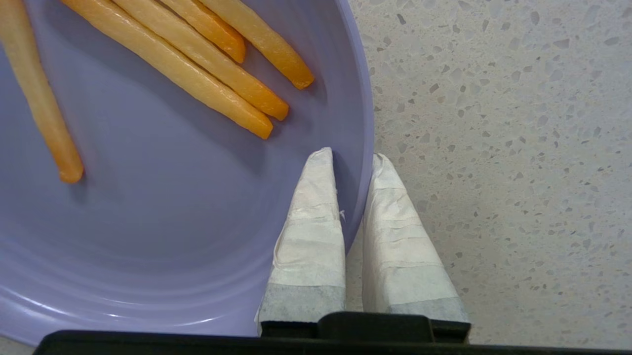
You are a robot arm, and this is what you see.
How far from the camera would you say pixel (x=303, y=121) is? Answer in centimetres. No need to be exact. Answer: 13cm
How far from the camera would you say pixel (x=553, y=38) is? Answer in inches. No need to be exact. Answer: 5in
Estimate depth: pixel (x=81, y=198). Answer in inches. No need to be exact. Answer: 6in
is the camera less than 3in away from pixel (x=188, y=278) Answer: no
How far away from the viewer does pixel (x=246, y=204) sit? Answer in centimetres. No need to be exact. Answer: 15cm
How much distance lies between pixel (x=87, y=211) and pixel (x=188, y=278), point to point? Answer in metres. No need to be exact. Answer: 0.06m
